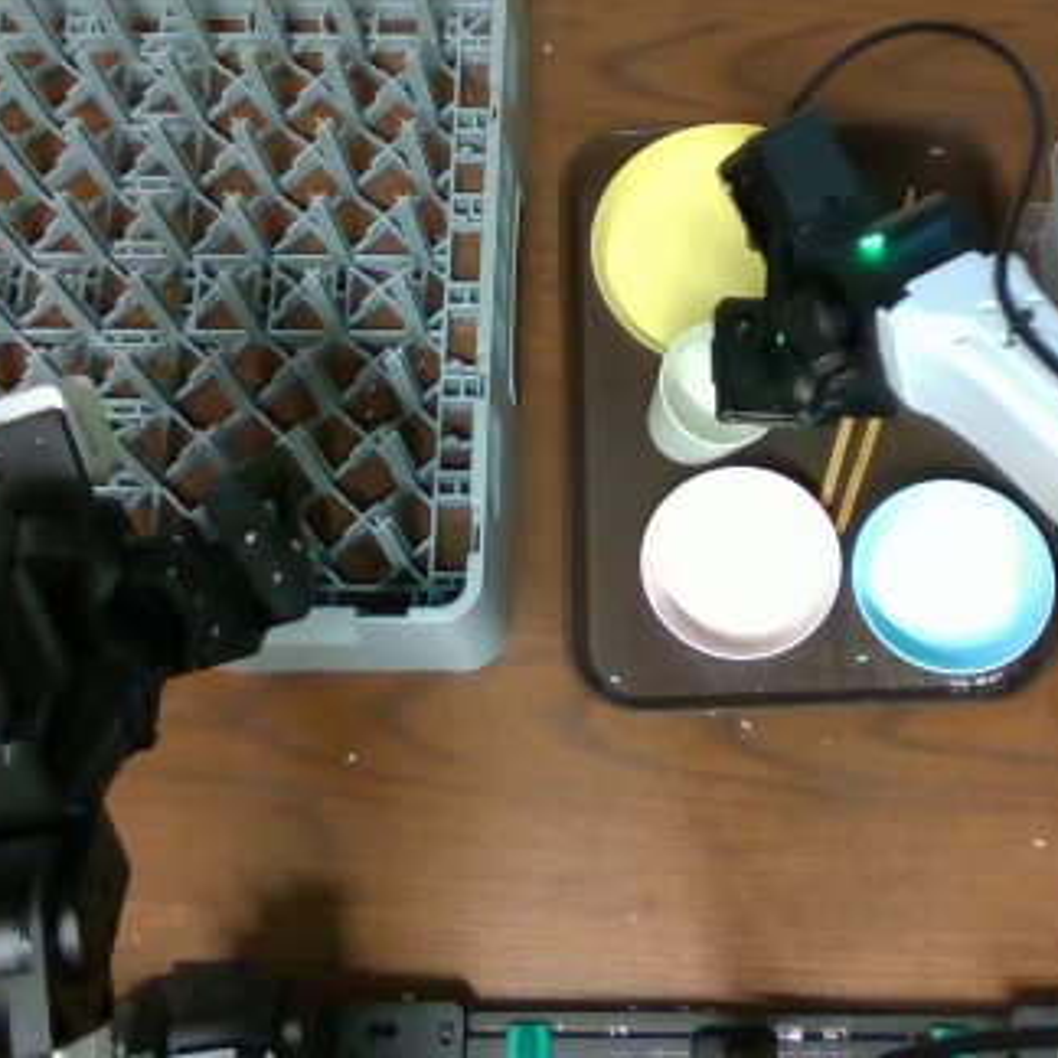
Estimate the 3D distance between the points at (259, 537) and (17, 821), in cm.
14.6
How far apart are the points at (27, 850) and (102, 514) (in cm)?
24.6
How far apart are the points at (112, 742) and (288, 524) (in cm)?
13.4
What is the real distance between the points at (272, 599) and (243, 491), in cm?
4.9
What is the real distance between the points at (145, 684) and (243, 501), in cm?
7.9
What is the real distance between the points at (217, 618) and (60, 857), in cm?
14.1
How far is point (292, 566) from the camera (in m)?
0.603
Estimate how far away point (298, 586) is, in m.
0.604
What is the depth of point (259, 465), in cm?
62.3
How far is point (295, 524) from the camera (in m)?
0.640
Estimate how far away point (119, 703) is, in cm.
54.1
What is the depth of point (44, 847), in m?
0.456
